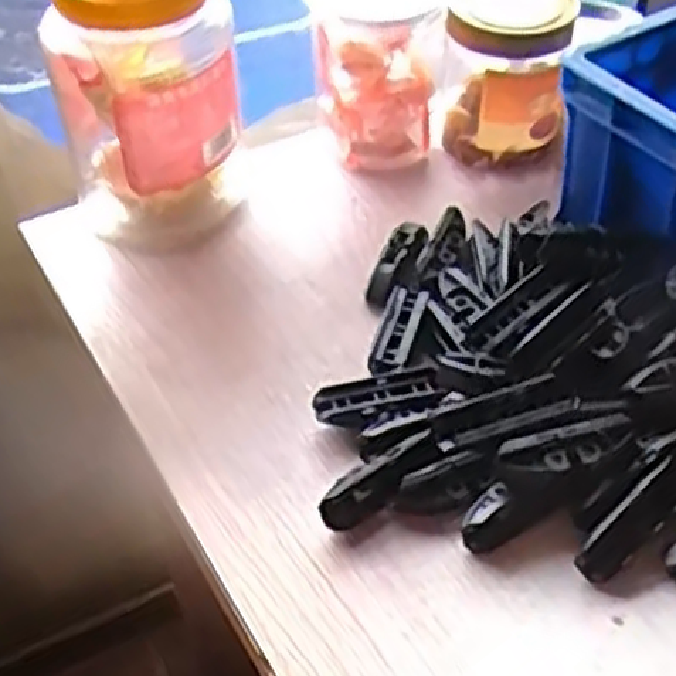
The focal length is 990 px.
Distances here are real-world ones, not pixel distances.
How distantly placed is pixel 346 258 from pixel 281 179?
0.303ft

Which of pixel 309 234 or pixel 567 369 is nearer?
pixel 567 369

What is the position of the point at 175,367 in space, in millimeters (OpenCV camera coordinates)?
(-93, 17, 567)

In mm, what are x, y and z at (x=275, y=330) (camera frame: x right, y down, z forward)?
(-37, -4, 586)

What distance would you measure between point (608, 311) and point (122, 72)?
31.0 centimetres

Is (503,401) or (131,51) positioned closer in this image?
(503,401)

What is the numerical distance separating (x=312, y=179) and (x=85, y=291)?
17.6 cm

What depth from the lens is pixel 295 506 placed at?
48.8cm

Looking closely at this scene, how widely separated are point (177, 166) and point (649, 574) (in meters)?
0.362

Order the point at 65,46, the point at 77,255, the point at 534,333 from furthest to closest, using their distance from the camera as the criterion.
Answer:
the point at 77,255
the point at 65,46
the point at 534,333

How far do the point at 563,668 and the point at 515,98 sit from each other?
0.390 meters

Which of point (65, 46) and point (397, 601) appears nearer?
point (397, 601)

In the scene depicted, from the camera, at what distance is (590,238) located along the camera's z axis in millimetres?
533

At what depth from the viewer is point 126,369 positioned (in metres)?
0.559

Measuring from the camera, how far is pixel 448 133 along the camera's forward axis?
707 millimetres

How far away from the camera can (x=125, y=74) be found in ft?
1.926

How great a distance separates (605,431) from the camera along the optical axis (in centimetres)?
46.4

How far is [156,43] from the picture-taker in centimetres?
57.6

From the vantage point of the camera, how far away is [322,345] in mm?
573

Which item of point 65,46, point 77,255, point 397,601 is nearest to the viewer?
point 397,601

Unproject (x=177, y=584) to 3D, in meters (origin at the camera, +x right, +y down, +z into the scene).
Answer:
(-0.199, 0.306, 1.224)

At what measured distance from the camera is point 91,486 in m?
1.195

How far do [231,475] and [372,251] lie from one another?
200mm
